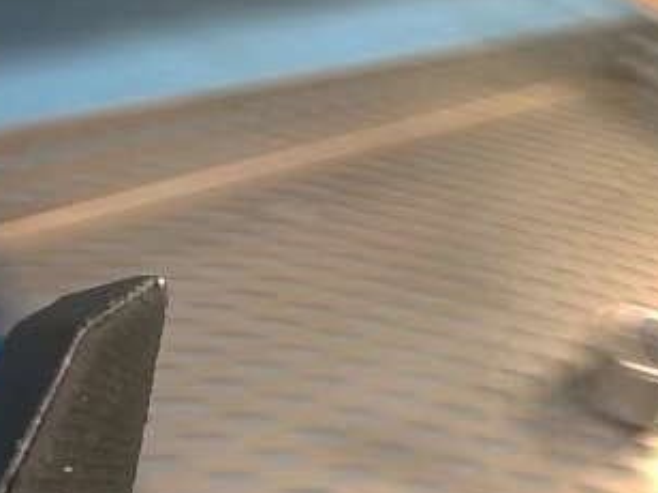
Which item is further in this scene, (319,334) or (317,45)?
(317,45)

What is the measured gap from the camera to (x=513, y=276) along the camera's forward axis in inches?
12.62

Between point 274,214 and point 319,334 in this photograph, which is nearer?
point 319,334

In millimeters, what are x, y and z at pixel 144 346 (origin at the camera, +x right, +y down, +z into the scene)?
(-21, 12, 98)

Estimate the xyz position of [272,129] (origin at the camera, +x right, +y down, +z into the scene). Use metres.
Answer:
(-0.024, -0.049, 0.346)

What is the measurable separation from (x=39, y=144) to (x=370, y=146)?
14.9 centimetres

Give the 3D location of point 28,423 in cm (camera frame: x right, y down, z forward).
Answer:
(-2.4, 1.4, 6.9)

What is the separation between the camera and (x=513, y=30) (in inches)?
20.00

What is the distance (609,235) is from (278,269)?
15.1 centimetres

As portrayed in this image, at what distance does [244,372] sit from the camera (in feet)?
0.836

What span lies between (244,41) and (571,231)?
0.189 meters

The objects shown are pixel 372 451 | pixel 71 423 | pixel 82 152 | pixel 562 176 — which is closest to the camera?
pixel 71 423

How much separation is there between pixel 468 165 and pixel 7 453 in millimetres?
329

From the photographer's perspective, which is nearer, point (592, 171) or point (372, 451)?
point (372, 451)

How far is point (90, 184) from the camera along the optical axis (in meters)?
0.300

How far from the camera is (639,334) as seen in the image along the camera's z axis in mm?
274

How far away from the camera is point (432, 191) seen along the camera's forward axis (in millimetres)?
354

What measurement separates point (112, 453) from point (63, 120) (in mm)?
218

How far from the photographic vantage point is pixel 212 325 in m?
0.268

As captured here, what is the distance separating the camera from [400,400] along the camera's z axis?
10.18 inches

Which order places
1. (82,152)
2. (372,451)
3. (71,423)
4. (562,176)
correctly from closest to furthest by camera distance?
(71,423)
(372,451)
(82,152)
(562,176)

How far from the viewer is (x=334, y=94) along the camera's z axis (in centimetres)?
36.2
